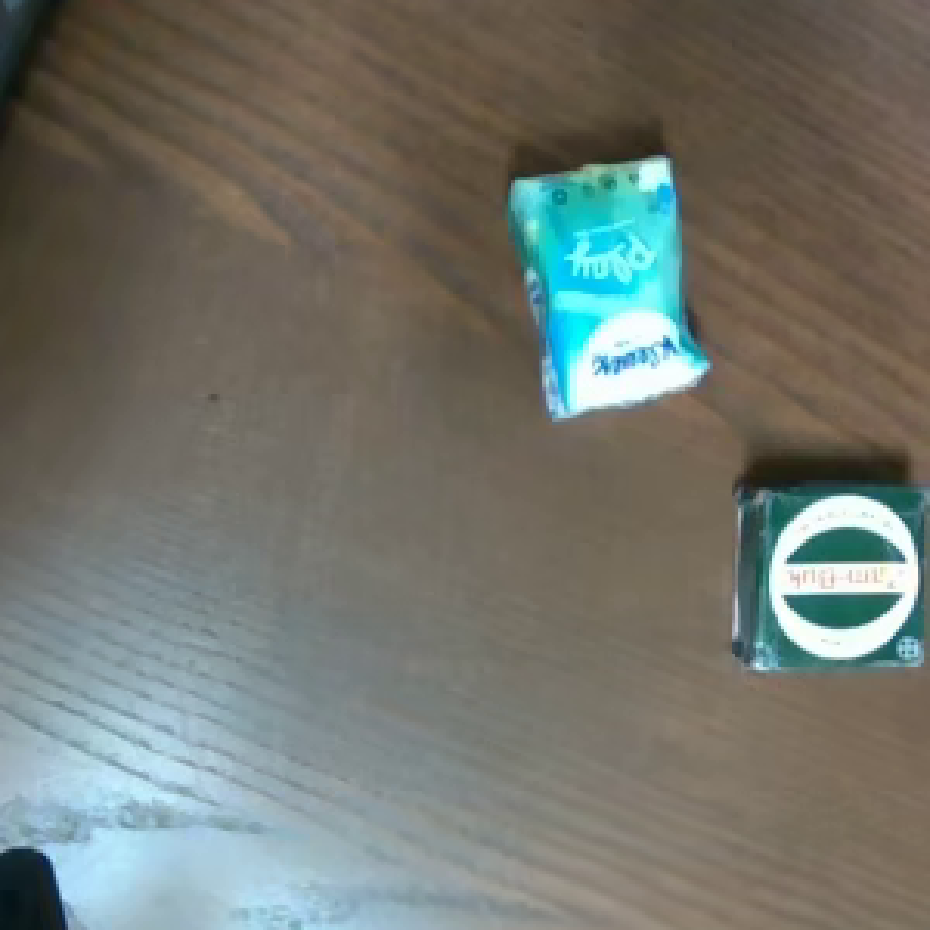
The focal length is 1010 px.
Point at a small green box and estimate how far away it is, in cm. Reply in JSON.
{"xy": [832, 537], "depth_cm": 34.2}
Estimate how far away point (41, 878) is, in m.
0.096
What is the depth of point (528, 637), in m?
0.352
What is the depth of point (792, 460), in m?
0.366
